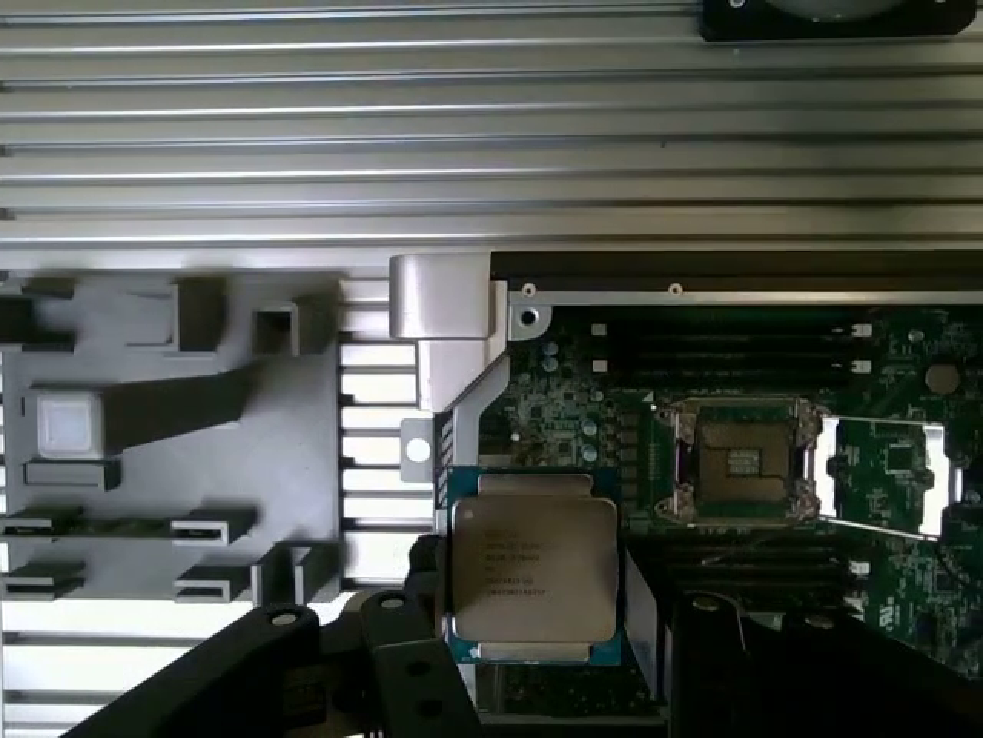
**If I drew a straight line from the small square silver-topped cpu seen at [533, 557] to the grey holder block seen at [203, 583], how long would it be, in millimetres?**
about 297 millimetres

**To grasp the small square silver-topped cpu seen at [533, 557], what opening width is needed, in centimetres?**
about 3.8 centimetres

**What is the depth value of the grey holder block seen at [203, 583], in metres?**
about 0.359 metres

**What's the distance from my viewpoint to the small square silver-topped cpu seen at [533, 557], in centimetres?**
about 13.9 centimetres

